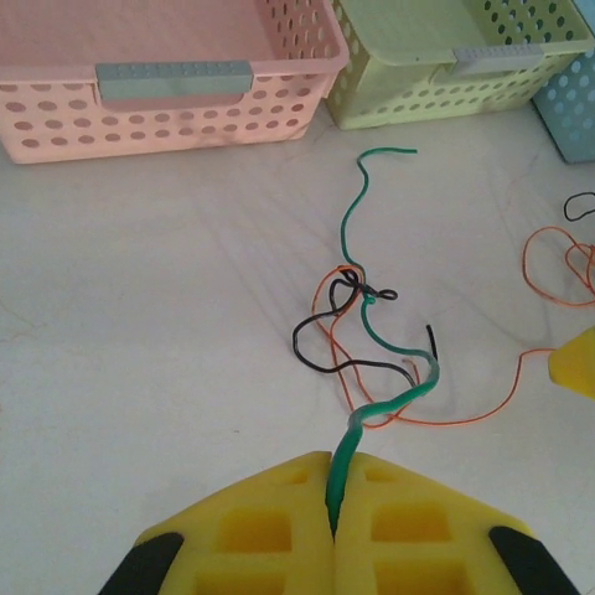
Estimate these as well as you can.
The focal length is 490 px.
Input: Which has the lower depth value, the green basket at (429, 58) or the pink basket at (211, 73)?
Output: The pink basket
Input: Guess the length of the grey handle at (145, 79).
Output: 7.9 centimeters
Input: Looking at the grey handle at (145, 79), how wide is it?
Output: 1.6 centimeters
